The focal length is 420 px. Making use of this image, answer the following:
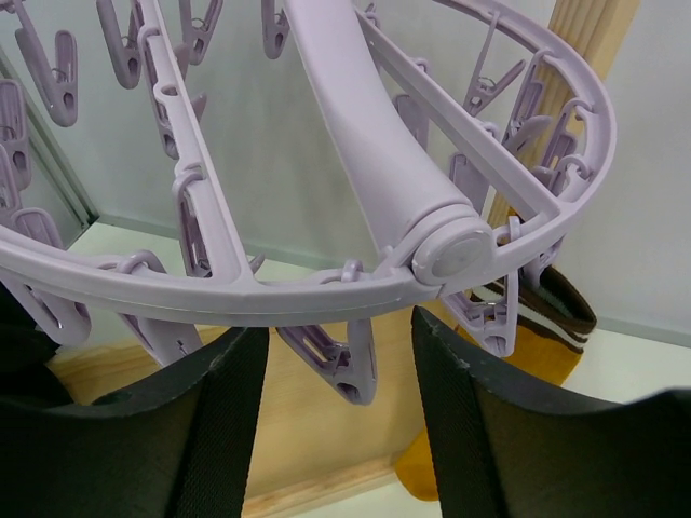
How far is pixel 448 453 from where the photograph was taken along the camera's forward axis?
0.101 meters

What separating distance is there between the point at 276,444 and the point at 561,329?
1.200 feet

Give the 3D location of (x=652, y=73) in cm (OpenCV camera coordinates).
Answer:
(28.1, -16.9, 37.9)

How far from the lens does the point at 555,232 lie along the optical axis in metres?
0.157

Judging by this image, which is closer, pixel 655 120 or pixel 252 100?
pixel 655 120

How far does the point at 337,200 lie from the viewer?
0.598 meters

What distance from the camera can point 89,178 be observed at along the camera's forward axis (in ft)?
2.327

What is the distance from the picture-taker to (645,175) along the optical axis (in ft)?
1.459

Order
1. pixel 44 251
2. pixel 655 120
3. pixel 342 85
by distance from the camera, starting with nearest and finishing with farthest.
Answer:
pixel 44 251 → pixel 342 85 → pixel 655 120

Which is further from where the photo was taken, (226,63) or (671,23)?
(226,63)

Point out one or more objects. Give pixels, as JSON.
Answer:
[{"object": "small lavender peg", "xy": [342, 365]}]

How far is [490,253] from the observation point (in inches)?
5.59

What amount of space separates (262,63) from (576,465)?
0.517 meters

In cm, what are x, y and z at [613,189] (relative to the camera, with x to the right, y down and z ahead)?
(30.1, -7.9, 46.6)

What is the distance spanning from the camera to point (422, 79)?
0.208m

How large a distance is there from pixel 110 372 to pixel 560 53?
22.64 inches

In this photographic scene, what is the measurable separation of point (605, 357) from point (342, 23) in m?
0.561

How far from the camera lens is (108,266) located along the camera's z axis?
122 mm
